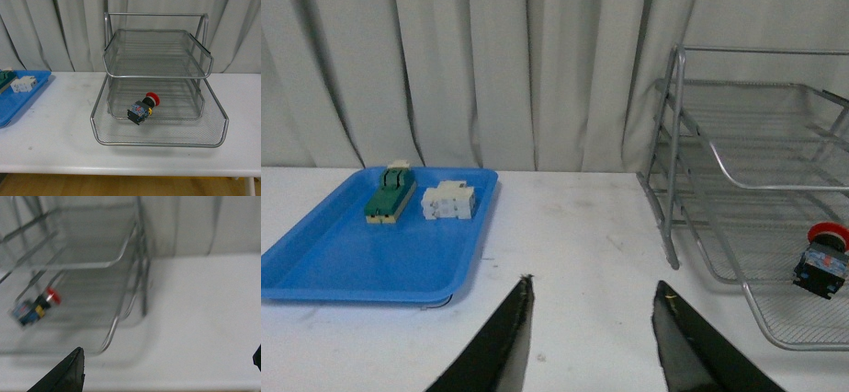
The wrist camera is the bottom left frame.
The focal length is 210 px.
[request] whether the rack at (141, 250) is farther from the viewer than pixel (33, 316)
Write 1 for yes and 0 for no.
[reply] 1
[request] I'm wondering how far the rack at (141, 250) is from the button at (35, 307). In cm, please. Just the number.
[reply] 24.6
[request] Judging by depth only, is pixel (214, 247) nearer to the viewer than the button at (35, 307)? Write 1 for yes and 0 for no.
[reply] 0
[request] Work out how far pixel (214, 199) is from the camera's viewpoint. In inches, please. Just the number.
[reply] 23.1
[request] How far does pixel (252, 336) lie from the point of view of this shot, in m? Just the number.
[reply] 0.406
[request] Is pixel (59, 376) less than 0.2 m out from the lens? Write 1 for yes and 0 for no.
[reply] 1
